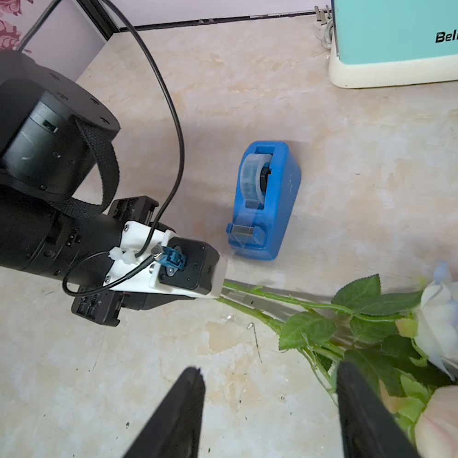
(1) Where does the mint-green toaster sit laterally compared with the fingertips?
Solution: 154 mm to the right.
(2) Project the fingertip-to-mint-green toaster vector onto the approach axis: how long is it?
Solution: Approximately 293 mm.
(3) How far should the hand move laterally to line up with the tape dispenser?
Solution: 3 mm to the left.
